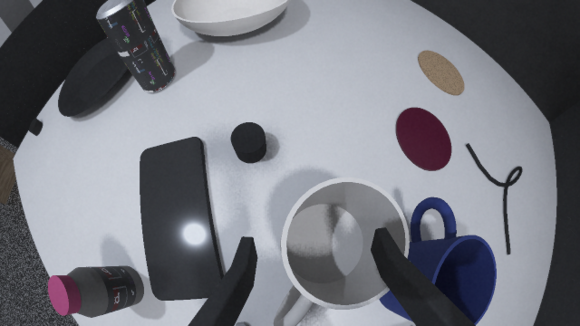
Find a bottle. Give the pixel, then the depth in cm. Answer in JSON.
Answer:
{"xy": [95, 290], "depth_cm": 9.9}

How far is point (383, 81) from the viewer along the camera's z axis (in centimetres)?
26.6

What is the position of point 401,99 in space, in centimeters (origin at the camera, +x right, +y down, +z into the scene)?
(14.7, -8.4, 25.8)

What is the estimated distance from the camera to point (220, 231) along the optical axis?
0.625 ft

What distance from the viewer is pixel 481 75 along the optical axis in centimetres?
30.7

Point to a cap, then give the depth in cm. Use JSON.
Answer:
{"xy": [249, 142], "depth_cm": 19.5}

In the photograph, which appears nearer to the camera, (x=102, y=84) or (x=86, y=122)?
(x=86, y=122)

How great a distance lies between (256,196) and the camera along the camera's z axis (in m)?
0.205

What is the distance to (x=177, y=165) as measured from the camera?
0.663 feet

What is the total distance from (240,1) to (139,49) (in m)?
0.229

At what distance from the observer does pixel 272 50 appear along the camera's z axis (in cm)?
27.5

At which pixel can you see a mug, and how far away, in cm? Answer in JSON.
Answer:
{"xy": [336, 246], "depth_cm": 18.7}

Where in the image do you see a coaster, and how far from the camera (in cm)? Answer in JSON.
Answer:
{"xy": [423, 139], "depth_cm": 23.3}

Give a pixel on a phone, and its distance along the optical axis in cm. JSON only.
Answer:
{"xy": [178, 221], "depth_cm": 18.3}

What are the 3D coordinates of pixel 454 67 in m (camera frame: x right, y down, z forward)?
(0.298, -0.173, 0.295)

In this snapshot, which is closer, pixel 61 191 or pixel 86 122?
pixel 61 191

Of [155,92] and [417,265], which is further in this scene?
[155,92]

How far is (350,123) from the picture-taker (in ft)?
0.781

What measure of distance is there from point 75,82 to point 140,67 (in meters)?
0.220

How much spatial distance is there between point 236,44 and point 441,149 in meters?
0.311

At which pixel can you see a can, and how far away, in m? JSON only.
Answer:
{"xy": [137, 43], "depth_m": 0.167}

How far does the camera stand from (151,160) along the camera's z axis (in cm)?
20.2

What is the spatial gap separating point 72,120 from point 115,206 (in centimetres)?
19.3
